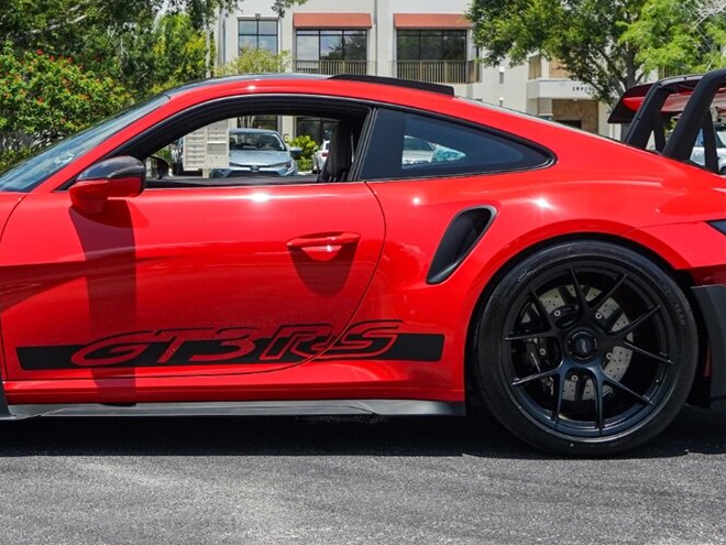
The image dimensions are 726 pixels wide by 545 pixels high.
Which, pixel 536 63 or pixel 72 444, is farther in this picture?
pixel 536 63

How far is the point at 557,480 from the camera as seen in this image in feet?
14.6

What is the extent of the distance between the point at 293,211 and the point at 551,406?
3.75 feet

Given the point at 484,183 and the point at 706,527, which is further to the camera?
the point at 484,183

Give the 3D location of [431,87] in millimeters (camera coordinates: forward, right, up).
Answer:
(4862, 256, 689)

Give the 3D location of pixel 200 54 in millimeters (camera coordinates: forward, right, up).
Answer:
(57939, -7305, 9837)

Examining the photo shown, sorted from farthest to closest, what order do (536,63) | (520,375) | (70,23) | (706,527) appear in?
(536,63), (70,23), (520,375), (706,527)

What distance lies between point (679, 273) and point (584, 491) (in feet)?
2.94

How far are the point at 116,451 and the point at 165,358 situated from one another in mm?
441

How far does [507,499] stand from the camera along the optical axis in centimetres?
418

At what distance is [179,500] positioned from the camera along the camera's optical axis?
4.07m

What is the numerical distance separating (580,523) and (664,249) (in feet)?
3.80

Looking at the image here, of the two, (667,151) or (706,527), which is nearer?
(706,527)

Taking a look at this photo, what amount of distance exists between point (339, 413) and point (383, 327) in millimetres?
333

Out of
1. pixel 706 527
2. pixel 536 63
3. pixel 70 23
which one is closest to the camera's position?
pixel 706 527

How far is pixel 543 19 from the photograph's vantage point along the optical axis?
4491 cm

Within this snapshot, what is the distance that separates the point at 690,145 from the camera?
5111mm

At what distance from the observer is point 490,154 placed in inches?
188

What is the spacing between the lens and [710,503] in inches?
166

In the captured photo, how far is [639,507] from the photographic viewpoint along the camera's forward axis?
416 centimetres

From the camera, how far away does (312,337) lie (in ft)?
14.9

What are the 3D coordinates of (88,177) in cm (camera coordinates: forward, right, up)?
(436, -93, 32)

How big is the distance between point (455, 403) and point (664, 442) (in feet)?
3.00
